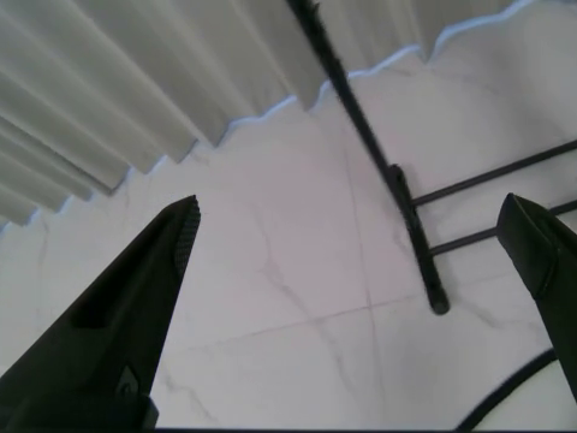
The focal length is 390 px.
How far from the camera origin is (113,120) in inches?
54.65

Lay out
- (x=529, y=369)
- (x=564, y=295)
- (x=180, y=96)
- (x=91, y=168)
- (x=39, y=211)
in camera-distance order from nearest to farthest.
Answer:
(x=564, y=295)
(x=529, y=369)
(x=180, y=96)
(x=91, y=168)
(x=39, y=211)

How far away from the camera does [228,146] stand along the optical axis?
142.8cm

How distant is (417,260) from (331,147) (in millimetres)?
486

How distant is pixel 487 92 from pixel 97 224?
1.432m

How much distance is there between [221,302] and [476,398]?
670 millimetres

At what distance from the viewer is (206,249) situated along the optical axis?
1.218 m

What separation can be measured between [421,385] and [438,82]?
2.740 feet

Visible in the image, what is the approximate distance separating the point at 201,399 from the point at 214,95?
95.8 cm

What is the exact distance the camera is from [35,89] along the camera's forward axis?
1.269 metres

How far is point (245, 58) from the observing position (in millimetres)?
1245

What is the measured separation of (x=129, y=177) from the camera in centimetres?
161.1

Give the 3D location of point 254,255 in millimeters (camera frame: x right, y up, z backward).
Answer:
(-93, -111, -1122)

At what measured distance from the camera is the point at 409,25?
3.726 ft

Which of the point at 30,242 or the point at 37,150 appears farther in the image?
the point at 30,242

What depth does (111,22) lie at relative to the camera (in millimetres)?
1115

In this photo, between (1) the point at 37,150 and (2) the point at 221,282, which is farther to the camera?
(1) the point at 37,150

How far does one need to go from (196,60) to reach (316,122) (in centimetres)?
42.6

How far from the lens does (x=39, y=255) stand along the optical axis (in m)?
1.643

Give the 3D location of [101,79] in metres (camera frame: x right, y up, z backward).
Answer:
(-0.577, 0.425, -1.253)

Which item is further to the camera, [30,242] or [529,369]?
[30,242]

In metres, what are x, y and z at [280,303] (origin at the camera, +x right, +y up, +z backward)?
(-0.017, -0.223, -1.000)

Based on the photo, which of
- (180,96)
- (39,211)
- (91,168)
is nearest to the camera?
(180,96)
